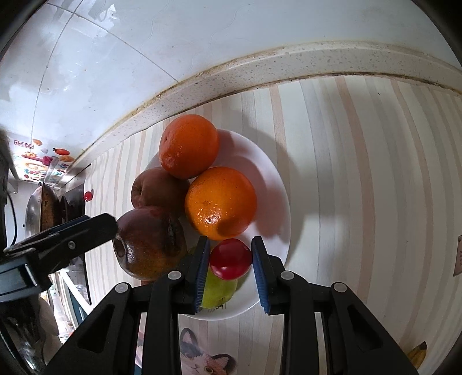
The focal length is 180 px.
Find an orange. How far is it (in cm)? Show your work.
Location: (220, 203)
Endpoints: (195, 229), (246, 178)
Apparent size = √((246 − 195)² + (229 − 178)²) = 72 px
True size ≈ 5.9 cm
Depth = focal length × true size ÷ apparent size = 180 × 5.9 ÷ 72 = 14.8 cm
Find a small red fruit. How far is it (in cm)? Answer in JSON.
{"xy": [230, 261], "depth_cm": 10.6}
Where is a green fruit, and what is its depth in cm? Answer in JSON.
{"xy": [219, 290], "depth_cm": 13.2}
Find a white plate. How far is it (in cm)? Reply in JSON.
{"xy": [238, 153], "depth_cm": 16.8}
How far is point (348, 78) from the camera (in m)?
0.143
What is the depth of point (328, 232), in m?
0.144
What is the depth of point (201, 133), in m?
0.142
